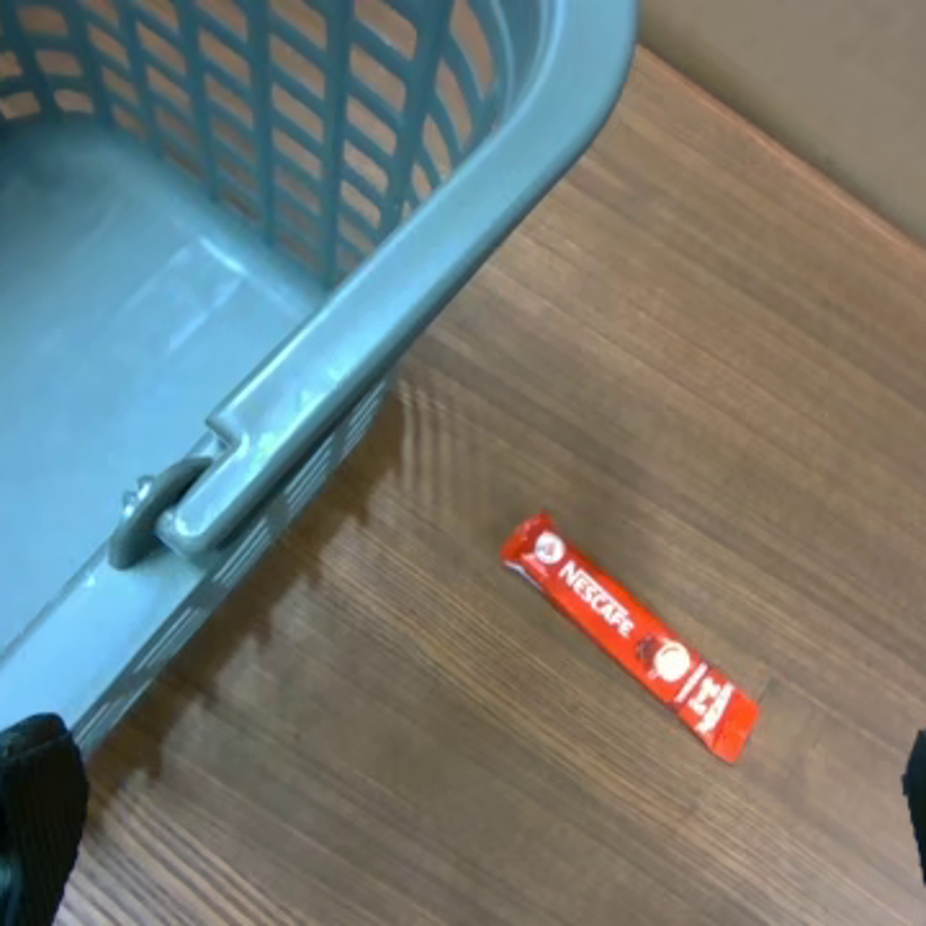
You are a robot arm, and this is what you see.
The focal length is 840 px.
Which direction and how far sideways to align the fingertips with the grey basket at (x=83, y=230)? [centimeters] Left: 20.4 centimeters.
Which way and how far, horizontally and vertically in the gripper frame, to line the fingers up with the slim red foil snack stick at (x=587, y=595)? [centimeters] Right: 4.3 centimeters, then down: 17.1 centimeters.
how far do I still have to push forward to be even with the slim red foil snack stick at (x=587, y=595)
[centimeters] ~27.7 centimeters.
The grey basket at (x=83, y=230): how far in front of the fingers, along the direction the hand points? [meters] ~0.342 meters.
